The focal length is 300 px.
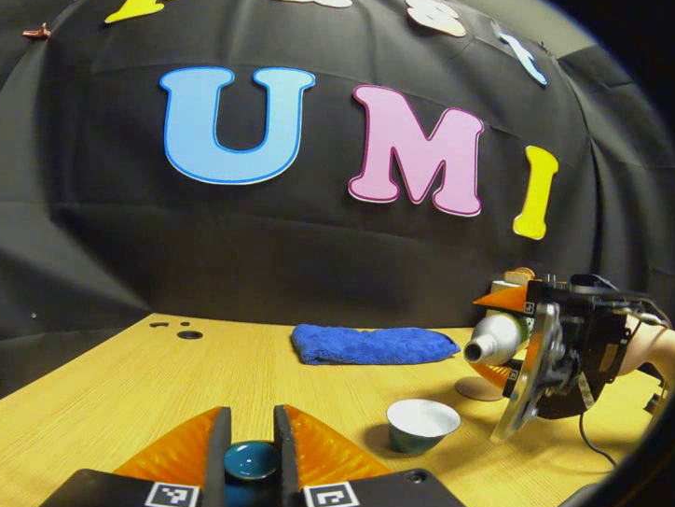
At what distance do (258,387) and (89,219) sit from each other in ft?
1.875

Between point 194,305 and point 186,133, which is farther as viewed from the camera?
point 194,305

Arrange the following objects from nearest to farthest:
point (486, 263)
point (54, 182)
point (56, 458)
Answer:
point (56, 458) → point (54, 182) → point (486, 263)

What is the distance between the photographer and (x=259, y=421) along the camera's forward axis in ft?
0.915

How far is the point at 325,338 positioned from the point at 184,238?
398 mm

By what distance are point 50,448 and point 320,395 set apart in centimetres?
34.9

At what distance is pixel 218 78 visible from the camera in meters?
0.523

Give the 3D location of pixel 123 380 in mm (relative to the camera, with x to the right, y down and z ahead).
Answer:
(-274, 196, 283)

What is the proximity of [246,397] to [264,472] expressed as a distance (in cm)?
30.0

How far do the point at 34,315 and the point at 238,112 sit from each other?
734mm

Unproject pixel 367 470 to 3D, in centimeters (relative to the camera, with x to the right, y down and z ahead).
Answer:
(1.6, 7.7, 7.1)

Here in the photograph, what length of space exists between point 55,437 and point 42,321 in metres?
0.530

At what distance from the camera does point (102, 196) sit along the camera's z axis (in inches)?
19.74

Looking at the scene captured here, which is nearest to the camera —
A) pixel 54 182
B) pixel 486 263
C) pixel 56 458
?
pixel 56 458

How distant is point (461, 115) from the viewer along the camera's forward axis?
684 mm

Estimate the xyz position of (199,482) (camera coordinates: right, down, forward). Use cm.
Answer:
(-3.3, 7.6, 5.4)

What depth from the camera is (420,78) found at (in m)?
0.651

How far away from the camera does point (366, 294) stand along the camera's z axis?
2.381 feet

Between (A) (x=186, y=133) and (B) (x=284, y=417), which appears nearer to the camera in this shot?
(B) (x=284, y=417)

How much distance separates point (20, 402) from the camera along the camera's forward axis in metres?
0.137

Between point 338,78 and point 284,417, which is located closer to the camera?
point 284,417

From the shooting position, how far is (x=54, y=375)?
22.3 cm

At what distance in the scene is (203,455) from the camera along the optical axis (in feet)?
0.234
